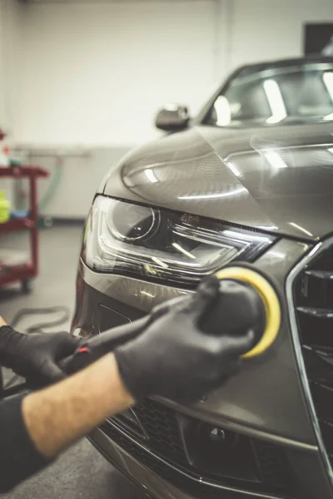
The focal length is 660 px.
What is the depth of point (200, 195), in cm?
136.2
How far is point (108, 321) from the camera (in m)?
1.399
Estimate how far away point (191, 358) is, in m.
1.023
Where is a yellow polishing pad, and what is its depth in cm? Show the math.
Location: (266, 300)
Endpoints: (245, 267), (272, 343)
Span in the image = sqrt((272 - 245)^2 + (343 - 267)^2) = 81 px
True span: about 14.0 cm
Depth = focal length * true span / span in the image = 660 * 14.0 / 81 = 114.1 cm
